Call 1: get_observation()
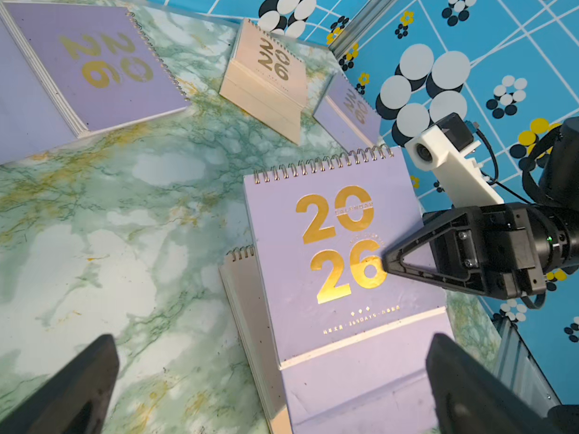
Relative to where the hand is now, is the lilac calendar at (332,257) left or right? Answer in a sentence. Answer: Aligning the TCP with the lilac calendar at (332,257) requires a shift to the right.
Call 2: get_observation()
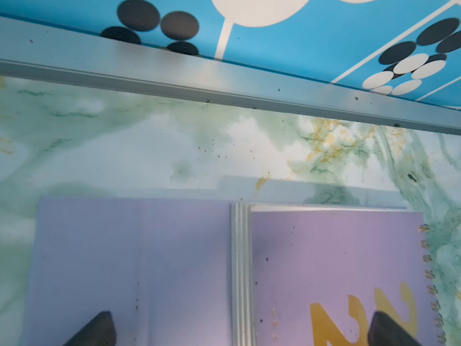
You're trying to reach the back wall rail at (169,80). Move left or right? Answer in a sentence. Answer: Compared with the jaws, the back wall rail at (169,80) is off to the left.
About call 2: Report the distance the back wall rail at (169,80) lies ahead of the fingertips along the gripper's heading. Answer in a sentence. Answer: Moving straight along its axis, the tool tip reaches the level of the back wall rail at (169,80) after 10.0 cm.
